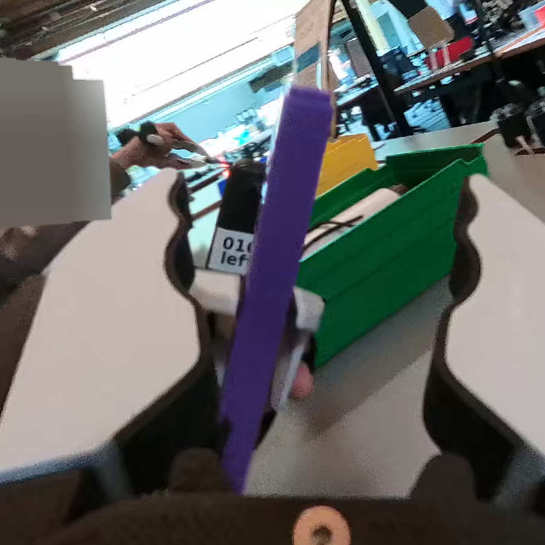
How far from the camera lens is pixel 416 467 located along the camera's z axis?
31.2 centimetres

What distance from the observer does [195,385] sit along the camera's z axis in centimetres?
7.6

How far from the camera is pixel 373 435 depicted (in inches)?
14.03

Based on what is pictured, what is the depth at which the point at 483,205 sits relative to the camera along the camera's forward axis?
106 mm

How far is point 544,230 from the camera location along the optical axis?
3.85 inches

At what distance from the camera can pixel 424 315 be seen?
45.4 centimetres

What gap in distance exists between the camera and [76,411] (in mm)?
73
